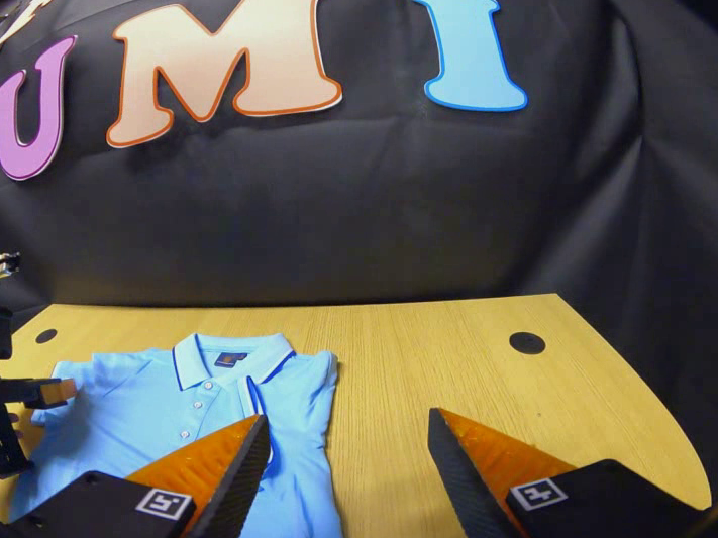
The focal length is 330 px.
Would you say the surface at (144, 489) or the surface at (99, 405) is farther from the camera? the surface at (99, 405)
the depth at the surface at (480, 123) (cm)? roughly 40.6 cm
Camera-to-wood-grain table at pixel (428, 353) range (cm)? roughly 39.7 cm
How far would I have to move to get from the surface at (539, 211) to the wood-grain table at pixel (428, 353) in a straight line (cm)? roughly 33.6 cm
